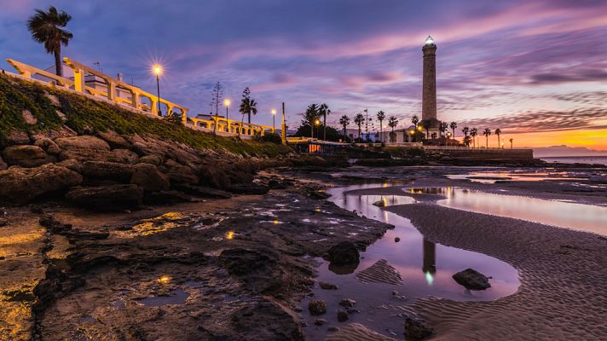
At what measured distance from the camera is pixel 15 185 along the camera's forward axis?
10828 millimetres

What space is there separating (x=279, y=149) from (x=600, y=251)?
203 ft

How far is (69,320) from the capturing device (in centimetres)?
431

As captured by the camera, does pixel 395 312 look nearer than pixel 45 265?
Yes

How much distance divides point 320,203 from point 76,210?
1084 centimetres

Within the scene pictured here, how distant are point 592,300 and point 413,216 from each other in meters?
8.27

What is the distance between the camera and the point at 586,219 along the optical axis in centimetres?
1338

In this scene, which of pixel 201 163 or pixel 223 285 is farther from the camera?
pixel 201 163

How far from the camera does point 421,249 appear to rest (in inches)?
357

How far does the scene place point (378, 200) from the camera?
18.9 meters

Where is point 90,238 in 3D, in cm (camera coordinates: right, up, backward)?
(-574, -183, -818)

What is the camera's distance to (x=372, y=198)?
20.1m

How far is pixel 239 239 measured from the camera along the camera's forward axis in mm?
8859

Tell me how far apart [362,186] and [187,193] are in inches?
650

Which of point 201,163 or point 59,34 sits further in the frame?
point 59,34

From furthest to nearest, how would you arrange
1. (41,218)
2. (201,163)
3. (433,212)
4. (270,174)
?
(270,174) → (201,163) → (433,212) → (41,218)

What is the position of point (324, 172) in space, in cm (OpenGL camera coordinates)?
(308, -31, -4462)

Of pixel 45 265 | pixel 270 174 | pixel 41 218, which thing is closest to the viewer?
pixel 45 265

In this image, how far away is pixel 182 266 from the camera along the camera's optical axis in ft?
22.0

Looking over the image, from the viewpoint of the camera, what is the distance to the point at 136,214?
11695 mm

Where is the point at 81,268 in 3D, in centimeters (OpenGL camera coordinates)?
(-449, -197, -612)

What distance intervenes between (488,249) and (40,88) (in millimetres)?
31357

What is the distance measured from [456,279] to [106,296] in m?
6.94
